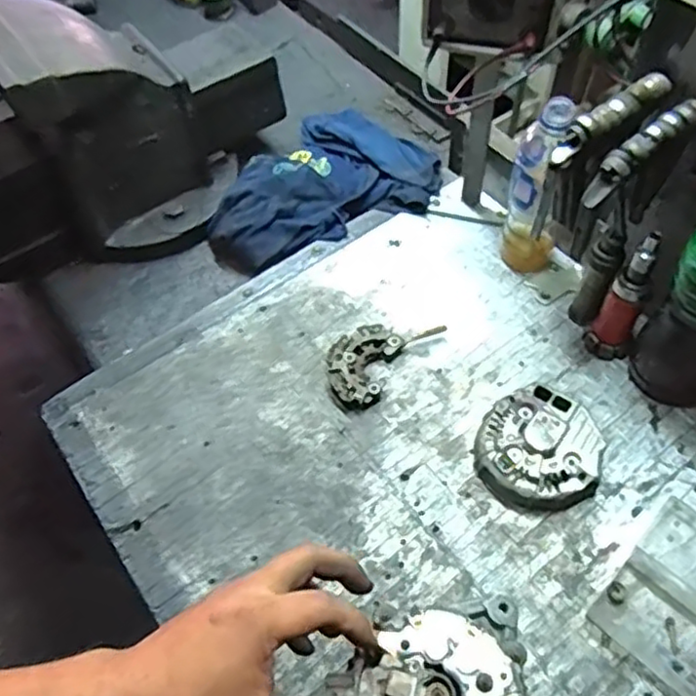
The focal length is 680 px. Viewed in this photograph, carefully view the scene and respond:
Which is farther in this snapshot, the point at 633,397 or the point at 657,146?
the point at 633,397

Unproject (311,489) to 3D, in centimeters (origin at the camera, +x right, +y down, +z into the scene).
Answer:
(-3.5, 13.6, 65.7)

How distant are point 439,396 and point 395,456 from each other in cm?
8.3

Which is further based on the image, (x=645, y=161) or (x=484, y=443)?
(x=484, y=443)

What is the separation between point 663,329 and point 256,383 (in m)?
0.40

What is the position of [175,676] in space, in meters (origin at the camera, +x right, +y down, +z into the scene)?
(-0.096, 0.183, 0.381)

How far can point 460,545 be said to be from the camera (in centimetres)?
61.9

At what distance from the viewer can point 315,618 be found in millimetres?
403

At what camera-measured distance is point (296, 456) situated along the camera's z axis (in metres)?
0.68

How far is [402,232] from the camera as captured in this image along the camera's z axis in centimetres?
84.3

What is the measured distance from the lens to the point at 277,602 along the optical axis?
40.3 centimetres

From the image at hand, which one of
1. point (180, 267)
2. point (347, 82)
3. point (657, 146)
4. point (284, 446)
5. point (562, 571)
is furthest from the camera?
point (347, 82)

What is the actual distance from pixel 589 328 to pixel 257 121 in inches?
19.99

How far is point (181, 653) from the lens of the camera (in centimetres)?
38.9

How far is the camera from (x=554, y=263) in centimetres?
79.2

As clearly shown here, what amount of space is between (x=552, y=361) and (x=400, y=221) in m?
0.26

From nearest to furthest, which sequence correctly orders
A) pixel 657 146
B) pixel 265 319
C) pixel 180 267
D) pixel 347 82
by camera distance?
pixel 657 146 → pixel 265 319 → pixel 180 267 → pixel 347 82

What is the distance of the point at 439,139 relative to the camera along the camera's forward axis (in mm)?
971

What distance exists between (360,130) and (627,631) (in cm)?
69.3

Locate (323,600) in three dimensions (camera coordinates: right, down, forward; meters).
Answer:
(-0.015, 0.151, 0.409)

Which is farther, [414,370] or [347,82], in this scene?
[347,82]

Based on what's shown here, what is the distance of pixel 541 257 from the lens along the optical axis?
790 mm

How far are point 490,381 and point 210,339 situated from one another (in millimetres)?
311
